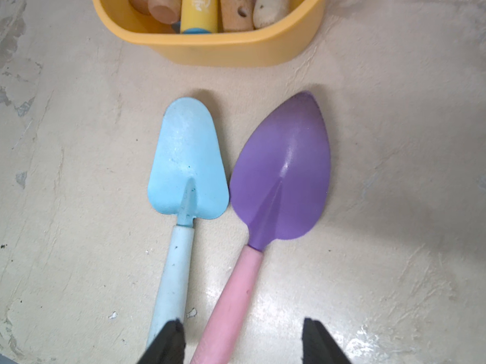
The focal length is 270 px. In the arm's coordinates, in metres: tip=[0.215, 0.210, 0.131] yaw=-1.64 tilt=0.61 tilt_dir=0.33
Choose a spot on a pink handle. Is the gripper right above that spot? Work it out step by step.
Pink handle: at (212, 354)
Where the gripper would land: (283, 269)
Gap right in the picture ≈ -0.047 m
Gap up in the picture ≈ -0.052 m
Picture right, in the arm's axes = (cos(yaw), sin(yaw)) = (cos(-1.64), sin(-1.64)) = (-0.069, -0.998)
Picture up, in the arm's axes = (-sin(yaw), cos(yaw)) = (0.998, -0.069)
Move = gap right · picture right + gap up · picture up = -0.047 · (-0.069, -0.998) + (-0.052) · (0.998, -0.069) = (-0.049, 0.050) m
Target = tip + move = (0.215, 0.210) + (-0.049, 0.050) = (0.166, 0.260) m
Length of the move = √((-0.049)² + 0.050²) = 0.070 m
Lined up (within 0.02 m)? 0.070 ≥ 0.02, so no
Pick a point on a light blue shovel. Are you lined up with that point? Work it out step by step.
Light blue shovel: at (188, 191)
Where the gripper would land: (283, 269)
Gap right in the picture ≈ -0.079 m
Gap up in the picture ≈ 0.058 m
Picture right, in the arm's axes = (cos(yaw), sin(yaw)) = (cos(-1.64), sin(-1.64)) = (-0.069, -0.998)
Picture up, in the arm's axes = (-sin(yaw), cos(yaw)) = (0.998, -0.069)
Move = gap right · picture right + gap up · picture up = -0.079 · (-0.069, -0.998) + 0.058 · (0.998, -0.069) = (0.063, 0.075) m
Target = tip + move = (0.215, 0.210) + (0.063, 0.075) = (0.278, 0.285) m
Length of the move = √(0.063² + 0.075²) = 0.098 m
Lined up (within 0.02 m)? 0.098 ≥ 0.02, so no
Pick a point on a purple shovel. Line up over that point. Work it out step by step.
Purple shovel: at (279, 182)
Where the gripper would land: (283, 269)
Gap right in the picture ≈ -0.002 m
Gap up in the picture ≈ 0.062 m
Picture right, in the arm's axes = (cos(yaw), sin(yaw)) = (cos(-1.64), sin(-1.64)) = (-0.069, -0.998)
Picture up, in the arm's axes = (-sin(yaw), cos(yaw)) = (0.998, -0.069)
Move = gap right · picture right + gap up · picture up = -0.002 · (-0.069, -0.998) + 0.062 · (0.998, -0.069) = (0.062, -0.002) m
Target = tip + move = (0.215, 0.210) + (0.062, -0.002) = (0.277, 0.208) m
Length of the move = √(0.062² + (-0.002)²) = 0.062 m
Lined up before moving (within 0.02 m)? 0.062 ≥ 0.02, so no
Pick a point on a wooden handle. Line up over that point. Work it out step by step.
Wooden handle: at (164, 2)
Where the gripper would land: (283, 269)
Gap right in the picture ≈ -0.073 m
Gap up in the picture ≈ 0.176 m
Picture right, in the arm's axes = (cos(yaw), sin(yaw)) = (cos(-1.64), sin(-1.64)) = (-0.069, -0.998)
Picture up, in the arm's axes = (-sin(yaw), cos(yaw)) = (0.998, -0.069)
Move = gap right · picture right + gap up · picture up = -0.073 · (-0.069, -0.998) + 0.176 · (0.998, -0.069) = (0.181, 0.061) m
Target = tip + move = (0.215, 0.210) + (0.181, 0.061) = (0.396, 0.271) m
Length of the move = √(0.181² + 0.061²) = 0.191 m
Lined up before moving (within 0.02 m)? 0.191 ≥ 0.02, so no
